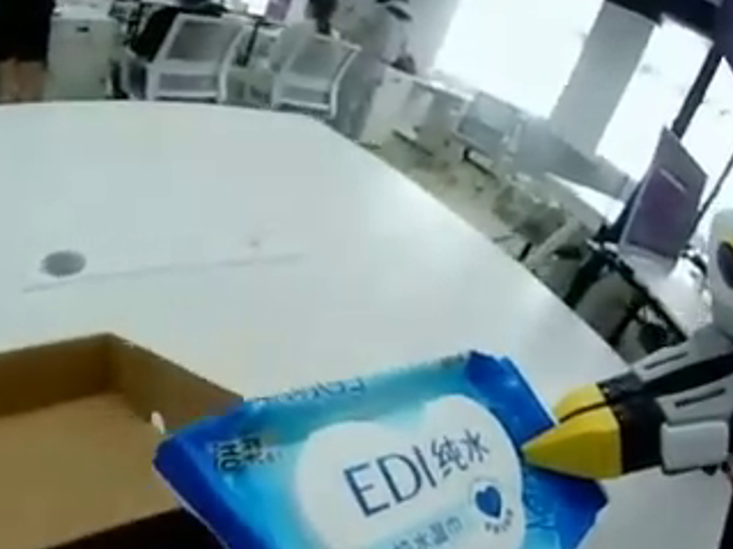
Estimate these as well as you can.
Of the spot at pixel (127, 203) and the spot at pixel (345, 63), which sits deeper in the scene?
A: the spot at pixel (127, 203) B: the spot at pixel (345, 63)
B
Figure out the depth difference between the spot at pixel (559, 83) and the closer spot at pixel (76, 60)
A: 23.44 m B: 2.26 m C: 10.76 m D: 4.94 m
B
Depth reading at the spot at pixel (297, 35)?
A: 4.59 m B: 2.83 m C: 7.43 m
B
